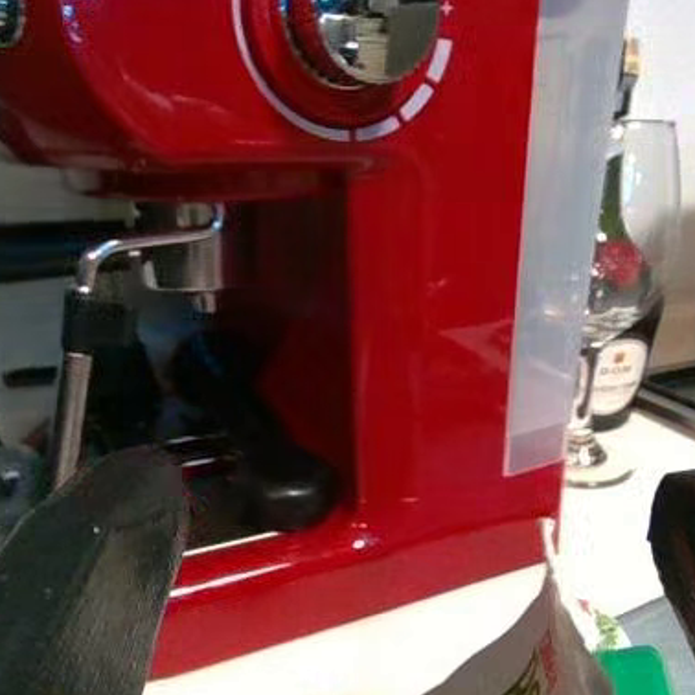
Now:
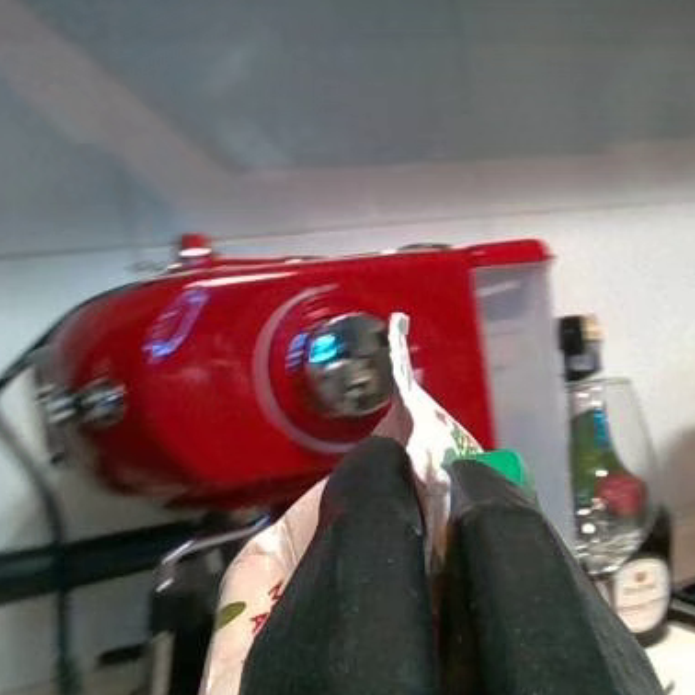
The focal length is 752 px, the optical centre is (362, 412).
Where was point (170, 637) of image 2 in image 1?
[86, 358]
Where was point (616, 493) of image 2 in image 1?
[616, 263]
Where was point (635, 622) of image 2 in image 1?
[602, 404]
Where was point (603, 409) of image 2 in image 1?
[621, 162]
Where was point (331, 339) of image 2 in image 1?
out of view
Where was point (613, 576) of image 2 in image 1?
[597, 353]
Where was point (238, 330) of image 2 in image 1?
out of view
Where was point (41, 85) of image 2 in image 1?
out of view
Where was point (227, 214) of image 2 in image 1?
out of view
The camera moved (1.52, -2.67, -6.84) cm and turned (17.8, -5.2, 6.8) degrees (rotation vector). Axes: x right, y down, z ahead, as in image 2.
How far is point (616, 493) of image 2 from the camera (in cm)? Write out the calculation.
Match in image 1: (616, 263)
Lens distortion: small
With the camera's turn undone = (616, 263) rotated by (-17.8, 5.2, -6.8) degrees = (683, 464)
Parallax in x = 683 - 616 = 67 px
Pixels from centre = 683 - 362 = 321 px
Depth = (focal length × move right - pixels from centre × move ahead) / parallax = (752 × 1.52 - 321 × (-6.84)) / 67 = (1143.04 - (-2195.64)) / 67 = 3338.68 / 67 = 49.8 cm
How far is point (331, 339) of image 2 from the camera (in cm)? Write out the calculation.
Match in image 1: out of view, so can't triangulate
Depth ≈ 31.6 cm
